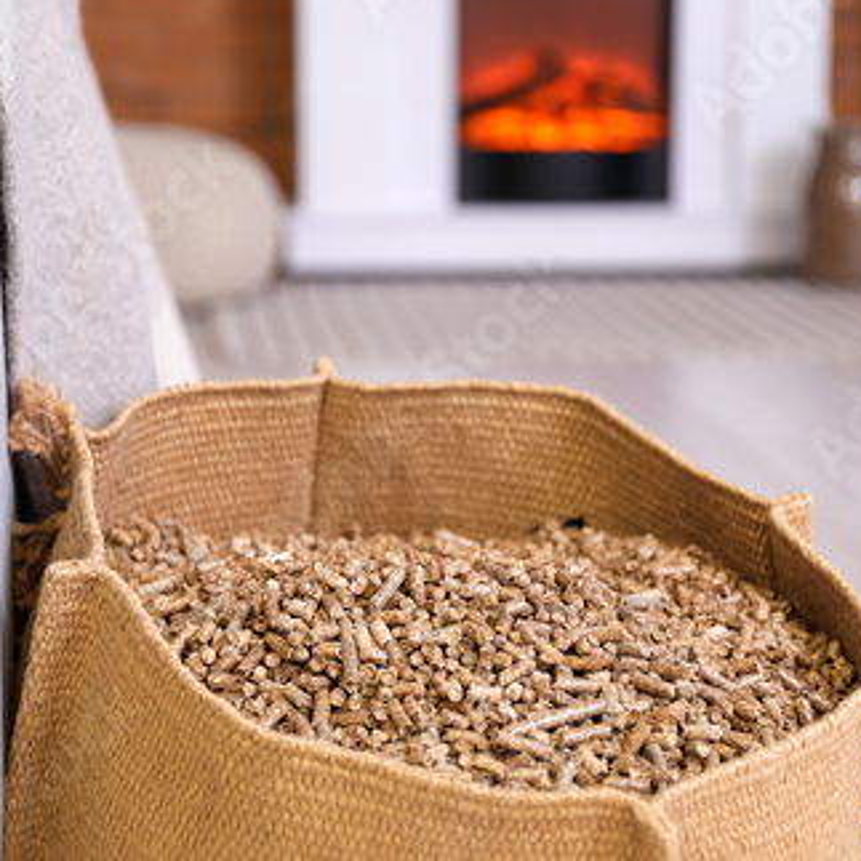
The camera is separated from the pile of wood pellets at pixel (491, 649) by 1.3 m.
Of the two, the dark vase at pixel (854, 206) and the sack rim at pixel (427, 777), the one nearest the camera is the sack rim.
